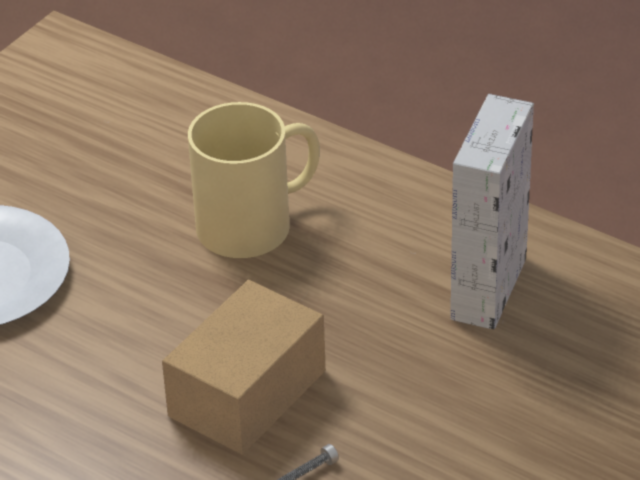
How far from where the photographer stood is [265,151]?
1.910 metres

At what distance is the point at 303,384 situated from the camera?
1.765 metres

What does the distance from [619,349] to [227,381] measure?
33.5 cm

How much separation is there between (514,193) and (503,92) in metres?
1.468

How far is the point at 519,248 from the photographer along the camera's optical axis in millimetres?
1846

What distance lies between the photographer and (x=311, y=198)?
1953mm

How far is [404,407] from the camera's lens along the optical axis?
1757mm

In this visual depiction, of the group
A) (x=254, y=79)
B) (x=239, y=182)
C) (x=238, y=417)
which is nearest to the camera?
(x=238, y=417)

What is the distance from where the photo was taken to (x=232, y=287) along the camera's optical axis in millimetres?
1868

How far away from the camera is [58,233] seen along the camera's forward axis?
1.905m

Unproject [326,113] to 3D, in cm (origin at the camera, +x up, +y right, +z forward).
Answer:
(18.5, 0.9, 320.4)

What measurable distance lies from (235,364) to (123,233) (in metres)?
0.262

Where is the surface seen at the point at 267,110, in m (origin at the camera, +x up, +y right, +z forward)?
(0.111, -0.045, 1.877)

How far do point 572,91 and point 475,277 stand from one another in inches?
58.25

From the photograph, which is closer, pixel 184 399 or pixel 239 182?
pixel 184 399

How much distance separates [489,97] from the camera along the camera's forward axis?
1.779m

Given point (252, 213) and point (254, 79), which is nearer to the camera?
point (252, 213)
